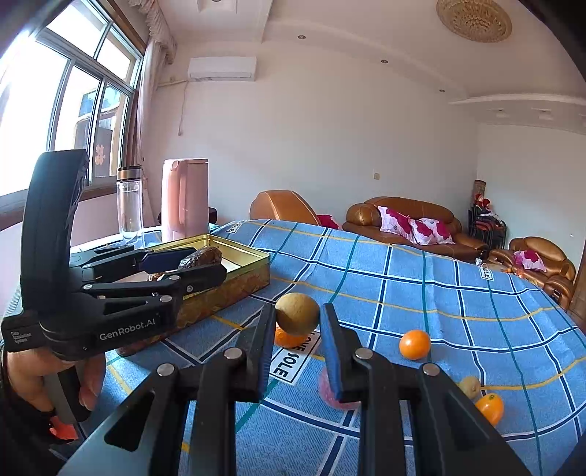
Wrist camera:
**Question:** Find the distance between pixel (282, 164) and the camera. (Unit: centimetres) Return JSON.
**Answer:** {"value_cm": 249}

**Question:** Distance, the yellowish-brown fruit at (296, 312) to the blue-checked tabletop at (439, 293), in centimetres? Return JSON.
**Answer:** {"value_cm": 35}

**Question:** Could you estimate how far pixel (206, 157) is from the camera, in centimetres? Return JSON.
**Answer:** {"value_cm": 226}

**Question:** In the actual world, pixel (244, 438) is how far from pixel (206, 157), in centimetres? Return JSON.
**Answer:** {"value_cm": 264}

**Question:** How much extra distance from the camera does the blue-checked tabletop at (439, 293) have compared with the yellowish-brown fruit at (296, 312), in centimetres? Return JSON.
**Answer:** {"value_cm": 23}

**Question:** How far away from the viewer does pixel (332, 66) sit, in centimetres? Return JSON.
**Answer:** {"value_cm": 215}

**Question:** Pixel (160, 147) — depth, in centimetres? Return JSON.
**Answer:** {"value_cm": 206}

